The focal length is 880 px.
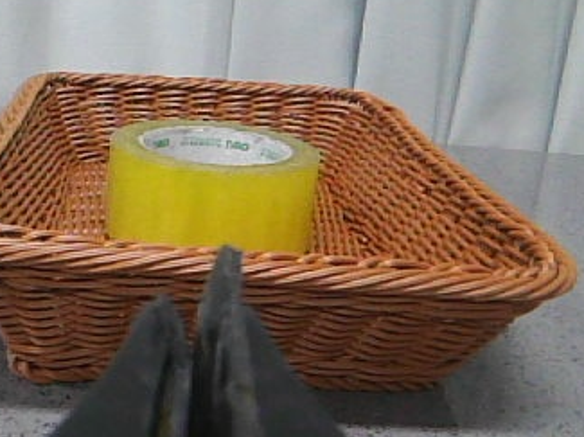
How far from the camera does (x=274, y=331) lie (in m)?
0.330

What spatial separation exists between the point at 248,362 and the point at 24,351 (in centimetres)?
25.1

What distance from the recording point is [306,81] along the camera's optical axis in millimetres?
793

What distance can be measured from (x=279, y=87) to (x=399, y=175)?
0.154 m

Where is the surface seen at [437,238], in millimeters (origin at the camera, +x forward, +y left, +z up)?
(432, -69, -9)

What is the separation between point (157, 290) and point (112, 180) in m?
0.145

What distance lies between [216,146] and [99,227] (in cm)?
8.0

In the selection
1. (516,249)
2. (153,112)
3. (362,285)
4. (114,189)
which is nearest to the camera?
(362,285)

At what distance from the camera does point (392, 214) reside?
0.484 m

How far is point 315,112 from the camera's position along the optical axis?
0.625 meters

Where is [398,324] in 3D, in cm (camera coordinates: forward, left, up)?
(33.1, -3.8, -3.9)

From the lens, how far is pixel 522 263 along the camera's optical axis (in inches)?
14.41

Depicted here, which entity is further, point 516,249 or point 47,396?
point 516,249

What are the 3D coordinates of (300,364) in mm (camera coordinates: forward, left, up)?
(345, -3, -56)

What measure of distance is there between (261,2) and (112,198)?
374 mm

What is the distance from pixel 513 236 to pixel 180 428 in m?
0.295

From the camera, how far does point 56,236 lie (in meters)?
0.295

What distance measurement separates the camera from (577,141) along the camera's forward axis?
2.793ft

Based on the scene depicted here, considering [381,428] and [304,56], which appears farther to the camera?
[304,56]

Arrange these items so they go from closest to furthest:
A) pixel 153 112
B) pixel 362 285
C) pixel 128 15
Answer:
pixel 362 285, pixel 153 112, pixel 128 15

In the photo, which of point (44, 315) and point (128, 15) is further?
point (128, 15)

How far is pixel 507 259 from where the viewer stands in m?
0.373

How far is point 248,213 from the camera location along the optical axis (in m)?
0.415
